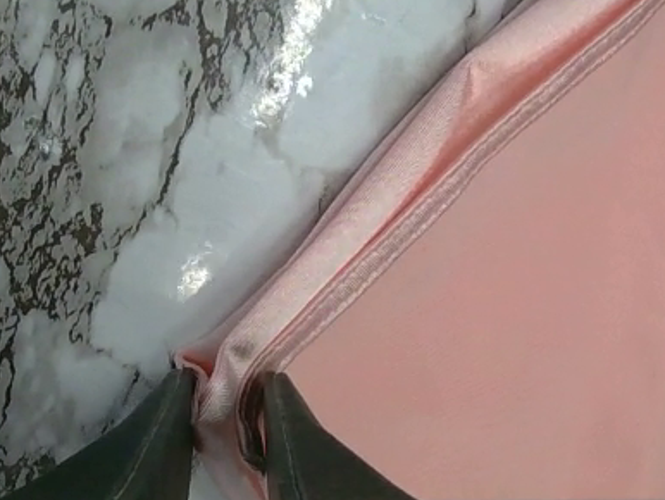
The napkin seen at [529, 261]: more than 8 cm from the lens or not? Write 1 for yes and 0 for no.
1

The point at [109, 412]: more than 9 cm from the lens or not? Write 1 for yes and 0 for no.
1

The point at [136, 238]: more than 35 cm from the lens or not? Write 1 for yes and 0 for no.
0

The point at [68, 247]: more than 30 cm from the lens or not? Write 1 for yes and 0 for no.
0

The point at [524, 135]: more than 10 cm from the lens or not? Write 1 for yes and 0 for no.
1

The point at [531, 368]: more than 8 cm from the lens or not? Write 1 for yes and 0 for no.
1

